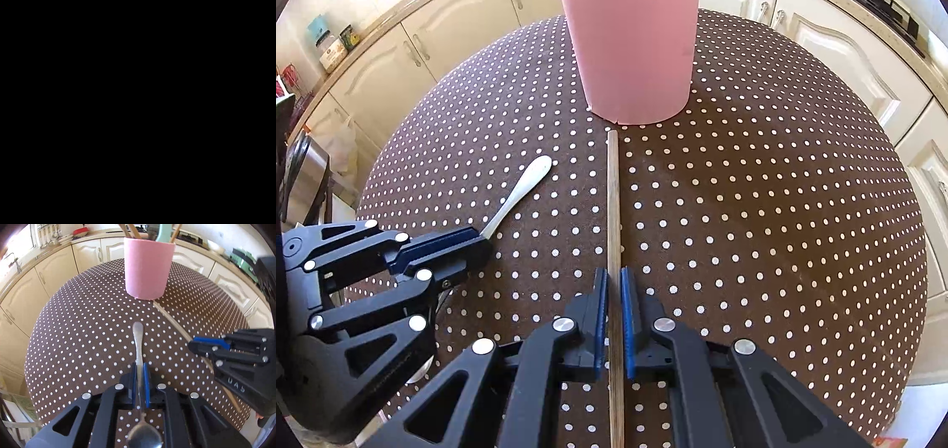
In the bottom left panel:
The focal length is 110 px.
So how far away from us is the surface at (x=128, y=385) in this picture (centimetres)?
approximately 8.2 cm
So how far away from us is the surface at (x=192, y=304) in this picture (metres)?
approximately 0.179 m
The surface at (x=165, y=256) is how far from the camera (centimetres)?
approximately 9.3 cm
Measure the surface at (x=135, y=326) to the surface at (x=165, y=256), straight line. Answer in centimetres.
approximately 10.1 cm
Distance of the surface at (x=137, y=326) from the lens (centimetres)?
approximately 14.5 cm
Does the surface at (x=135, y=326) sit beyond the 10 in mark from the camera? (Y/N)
N
